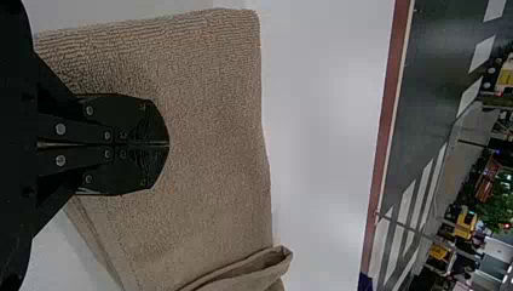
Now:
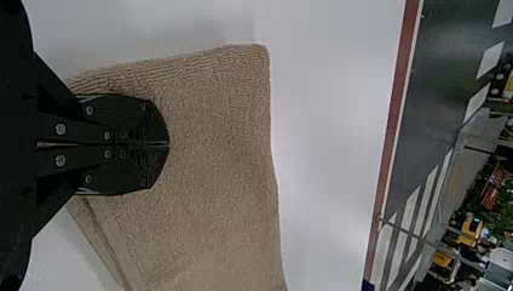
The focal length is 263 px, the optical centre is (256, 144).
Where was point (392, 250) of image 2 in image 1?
[389, 244]
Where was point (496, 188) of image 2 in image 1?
[490, 181]
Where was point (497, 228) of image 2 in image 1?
[491, 220]
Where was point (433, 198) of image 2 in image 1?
[429, 192]
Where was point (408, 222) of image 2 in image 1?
[404, 216]
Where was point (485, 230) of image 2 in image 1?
[480, 223]
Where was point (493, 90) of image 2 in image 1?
[485, 84]
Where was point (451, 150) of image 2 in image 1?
[445, 145]
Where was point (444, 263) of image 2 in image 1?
[440, 256]
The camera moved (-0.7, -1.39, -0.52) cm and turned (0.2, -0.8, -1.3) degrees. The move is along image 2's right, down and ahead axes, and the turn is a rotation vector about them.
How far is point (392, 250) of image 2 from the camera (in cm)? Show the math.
Same point in image 1: (389, 244)
Lens distortion: small
Without the rotation = (389, 244) rotated by (-0.2, 0.8, 1.3) degrees = (391, 249)
Disparity in x = 391 - 392 = -1 px, too small to triangulate
Estimated depth ≈ 414.9 cm
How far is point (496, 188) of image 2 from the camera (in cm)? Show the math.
Same point in image 1: (490, 181)
Lens distortion: small
Without the rotation = (490, 181) rotated by (-0.2, 0.8, 1.3) degrees = (496, 188)
Disparity in x = 496 - 496 = 0 px, too small to triangulate
Estimated depth ≈ 775.2 cm
